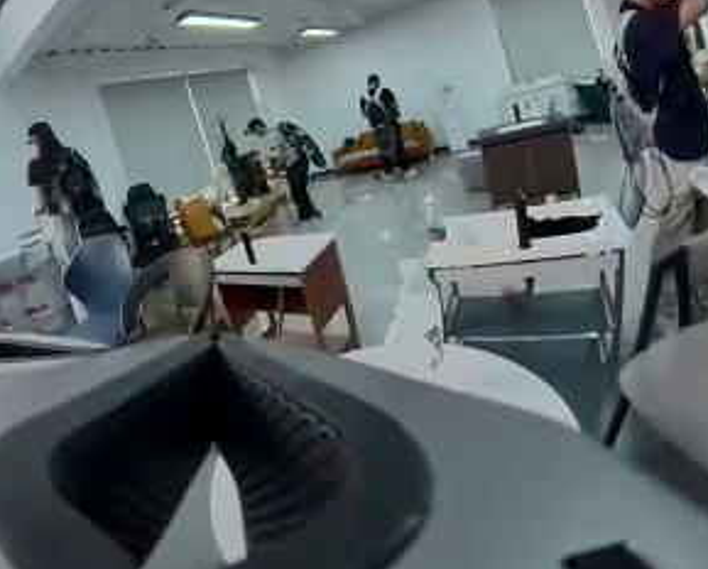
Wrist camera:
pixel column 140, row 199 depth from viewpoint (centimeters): 366.4
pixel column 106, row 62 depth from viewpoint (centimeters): 312.7
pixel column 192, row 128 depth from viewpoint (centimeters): 451.5
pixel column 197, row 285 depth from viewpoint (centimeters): 147.3
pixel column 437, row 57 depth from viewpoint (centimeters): 548.7
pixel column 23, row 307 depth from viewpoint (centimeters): 236.2
